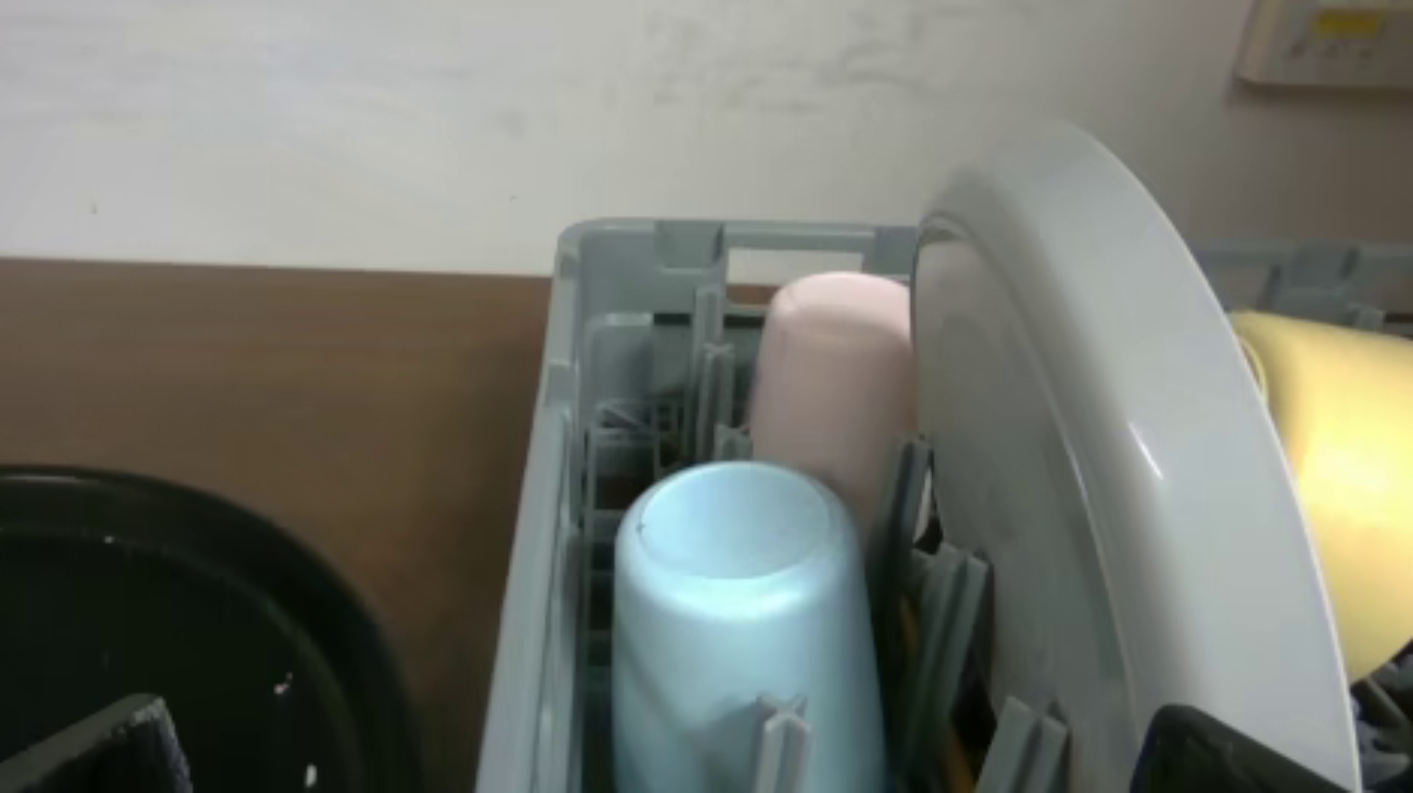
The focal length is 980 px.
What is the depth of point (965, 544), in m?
0.251
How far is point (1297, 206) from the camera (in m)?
0.605
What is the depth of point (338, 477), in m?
0.424
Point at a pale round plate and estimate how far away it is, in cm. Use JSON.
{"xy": [1113, 474], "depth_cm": 14.2}
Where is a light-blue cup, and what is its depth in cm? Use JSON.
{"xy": [736, 556], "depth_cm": 21.6}
